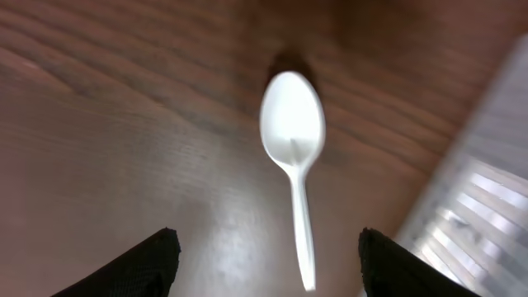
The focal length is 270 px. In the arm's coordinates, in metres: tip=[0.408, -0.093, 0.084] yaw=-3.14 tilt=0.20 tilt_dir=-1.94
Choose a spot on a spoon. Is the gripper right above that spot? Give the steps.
Spoon: at (294, 157)
Where the gripper would land: (255, 164)
Error right in the image ≈ 0.026 m
Error up in the image ≈ 0.006 m
Image right, in the arm's axes = (cos(yaw), sin(yaw)) = (cos(-3.14), sin(-3.14)) = (-1.000, -0.002)
Image up, in the arm's axes = (-sin(yaw), cos(yaw)) = (0.002, -1.000)
Move = error right * image right + error up * image up = 0.026 * (-1.000, -0.002) + 0.006 * (0.002, -1.000) = (-0.026, -0.006) m
Goal = tip + move = (0.408, -0.093) + (-0.026, -0.006) = (0.382, -0.099) m
Distance to move = sqrt((-0.026)^2 + (-0.006)^2) = 0.027 m
Lined up (within 0.02 m)? 0.027 >= 0.02, so no
